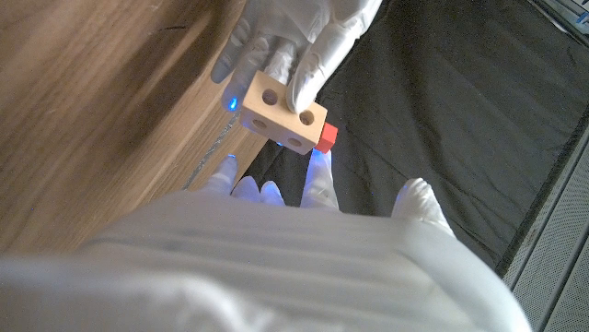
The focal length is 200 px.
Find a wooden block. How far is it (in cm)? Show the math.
Location: (293, 129)
Edges: (245, 96), (320, 133)
Apparent span = sqrt((320 - 245)**2 + (133 - 96)**2) = 84 px
Physical span ~ 6.1 cm
Distance from the camera = focal length * physical span / apparent span = 200 * 6.1 / 84 = 14.5 cm
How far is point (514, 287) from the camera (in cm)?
111.2
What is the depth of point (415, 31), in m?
0.715
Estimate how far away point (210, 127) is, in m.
0.338
